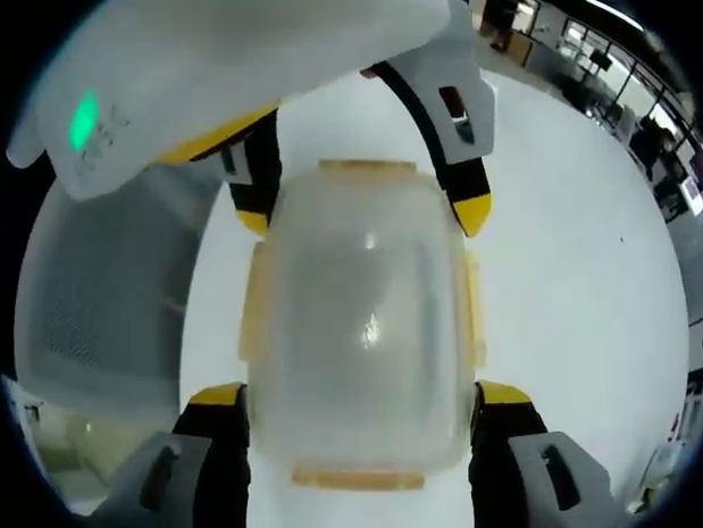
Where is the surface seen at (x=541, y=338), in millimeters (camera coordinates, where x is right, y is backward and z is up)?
(174, -162, -68)

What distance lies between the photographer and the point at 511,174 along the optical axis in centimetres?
23.6

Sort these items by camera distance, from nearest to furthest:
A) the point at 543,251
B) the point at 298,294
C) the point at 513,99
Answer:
the point at 298,294, the point at 543,251, the point at 513,99

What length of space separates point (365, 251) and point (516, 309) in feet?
0.539

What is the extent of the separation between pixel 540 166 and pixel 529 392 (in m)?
0.298

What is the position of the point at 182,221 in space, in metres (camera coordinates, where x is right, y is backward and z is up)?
(-0.186, -0.214, 0.048)

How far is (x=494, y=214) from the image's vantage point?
0.213m

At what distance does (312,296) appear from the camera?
0.097 meters

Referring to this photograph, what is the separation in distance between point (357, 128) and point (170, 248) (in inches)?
10.05

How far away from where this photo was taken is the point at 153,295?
175mm

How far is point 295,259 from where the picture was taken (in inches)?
4.07

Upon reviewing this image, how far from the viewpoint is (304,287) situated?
0.099 m

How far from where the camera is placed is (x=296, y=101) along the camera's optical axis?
30.4cm

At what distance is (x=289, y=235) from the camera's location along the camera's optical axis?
0.108 m

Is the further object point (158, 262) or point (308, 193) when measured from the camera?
point (158, 262)

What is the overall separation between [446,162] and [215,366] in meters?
0.217

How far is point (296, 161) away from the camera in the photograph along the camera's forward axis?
0.247m

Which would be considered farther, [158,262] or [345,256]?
[158,262]

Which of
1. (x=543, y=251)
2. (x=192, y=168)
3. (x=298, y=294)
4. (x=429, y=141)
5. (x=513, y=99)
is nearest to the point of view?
(x=429, y=141)

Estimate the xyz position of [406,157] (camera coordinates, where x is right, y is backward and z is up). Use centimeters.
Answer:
(5.9, -24.3, 11.9)

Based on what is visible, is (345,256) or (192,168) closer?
(345,256)

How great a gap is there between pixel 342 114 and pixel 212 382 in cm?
34.4
